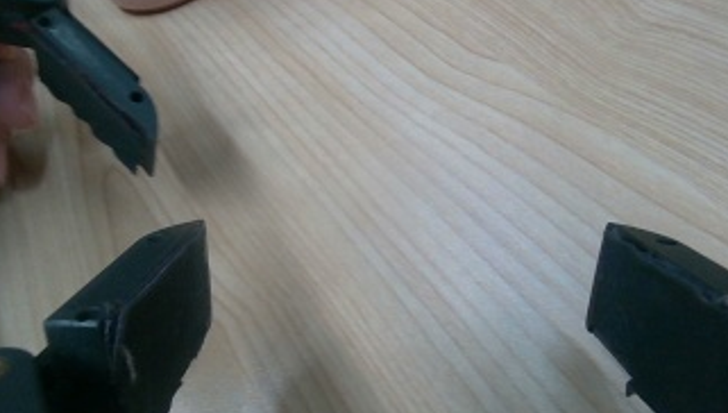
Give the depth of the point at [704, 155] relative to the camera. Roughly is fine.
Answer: 5 in
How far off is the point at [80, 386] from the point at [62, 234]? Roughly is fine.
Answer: 4 in
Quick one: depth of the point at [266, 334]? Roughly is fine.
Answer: 5 in
